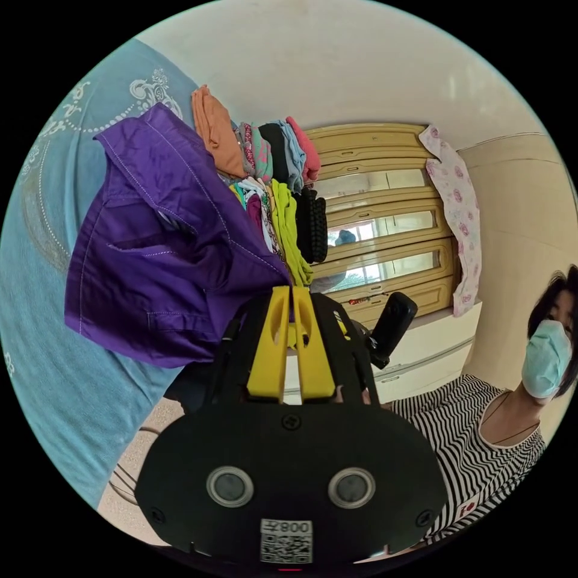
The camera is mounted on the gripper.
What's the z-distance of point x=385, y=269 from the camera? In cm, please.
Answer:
roughly 164.8 cm
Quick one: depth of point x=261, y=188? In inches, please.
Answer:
roughly 22.4 in
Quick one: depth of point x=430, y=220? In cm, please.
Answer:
roughly 136.1 cm
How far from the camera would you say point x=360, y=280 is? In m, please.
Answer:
roughly 1.733 m
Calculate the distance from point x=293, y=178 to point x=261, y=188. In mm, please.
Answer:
roughly 545 mm
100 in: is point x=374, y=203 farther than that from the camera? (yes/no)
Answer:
no
